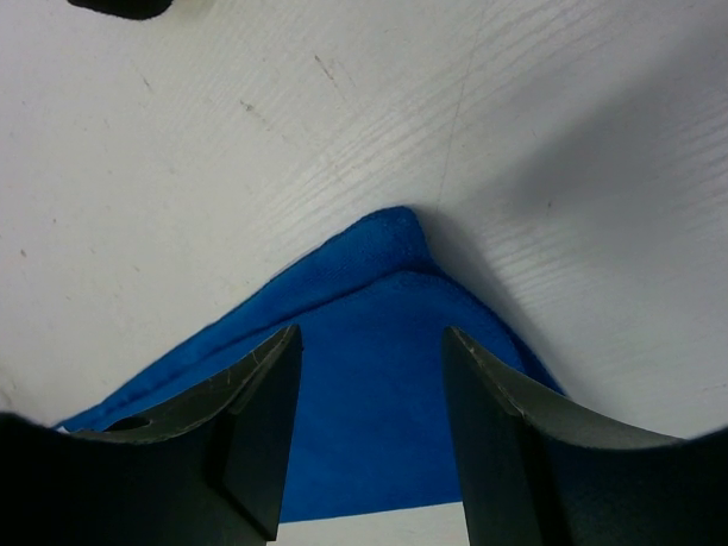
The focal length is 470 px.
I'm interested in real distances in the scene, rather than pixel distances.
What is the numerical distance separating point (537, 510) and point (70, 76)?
28.4 cm

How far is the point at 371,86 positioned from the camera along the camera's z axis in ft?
0.563

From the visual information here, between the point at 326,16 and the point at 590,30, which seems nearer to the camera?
the point at 590,30

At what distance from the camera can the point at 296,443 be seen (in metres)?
0.306

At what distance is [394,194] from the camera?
0.188m

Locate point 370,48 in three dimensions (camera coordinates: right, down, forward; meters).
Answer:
(0.002, -0.079, 0.165)

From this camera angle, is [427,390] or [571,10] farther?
[427,390]

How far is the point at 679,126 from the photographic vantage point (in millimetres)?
134

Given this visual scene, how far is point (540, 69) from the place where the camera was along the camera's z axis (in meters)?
0.144

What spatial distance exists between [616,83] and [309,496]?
1.015ft

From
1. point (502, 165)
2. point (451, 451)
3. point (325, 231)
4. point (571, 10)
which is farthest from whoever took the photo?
point (451, 451)

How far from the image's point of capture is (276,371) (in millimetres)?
111

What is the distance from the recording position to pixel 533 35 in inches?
5.52

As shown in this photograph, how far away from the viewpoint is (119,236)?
0.952ft

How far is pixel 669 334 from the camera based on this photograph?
16.3 cm

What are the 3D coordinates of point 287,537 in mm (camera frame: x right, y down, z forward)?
(-64, 221, 387)

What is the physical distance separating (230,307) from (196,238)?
44 millimetres

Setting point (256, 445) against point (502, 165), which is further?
point (502, 165)

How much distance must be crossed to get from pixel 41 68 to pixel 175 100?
94mm

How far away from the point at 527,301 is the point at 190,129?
17.0 centimetres

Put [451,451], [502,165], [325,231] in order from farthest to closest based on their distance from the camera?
[451,451] > [325,231] > [502,165]

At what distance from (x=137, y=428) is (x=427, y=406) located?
0.181 metres

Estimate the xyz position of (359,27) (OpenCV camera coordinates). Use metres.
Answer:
(-0.001, -0.085, 0.164)
